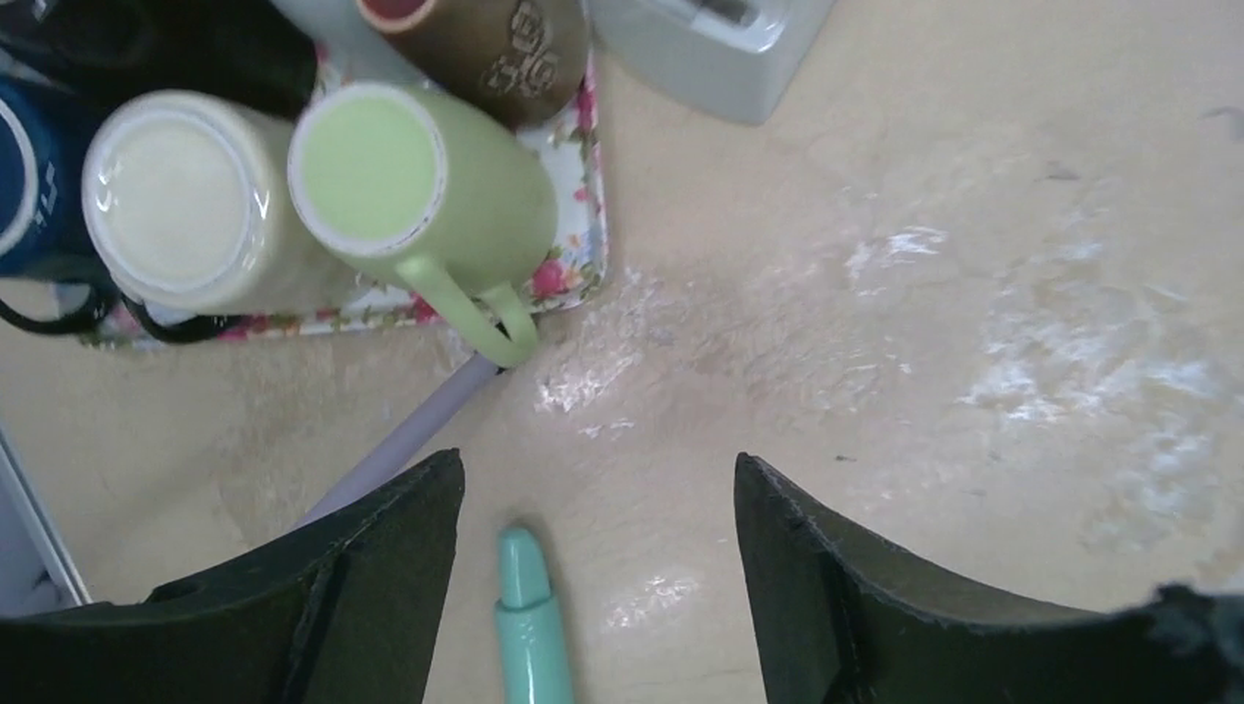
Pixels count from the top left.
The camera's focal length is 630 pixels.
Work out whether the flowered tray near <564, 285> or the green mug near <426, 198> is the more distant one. The flowered tray.
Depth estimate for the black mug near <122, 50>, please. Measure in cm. 22.9 centimeters.
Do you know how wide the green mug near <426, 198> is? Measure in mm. 75 millimeters.
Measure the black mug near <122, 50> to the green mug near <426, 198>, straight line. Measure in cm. 13.5 centimeters.
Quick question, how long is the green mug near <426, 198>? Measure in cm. 10.8 centimeters.
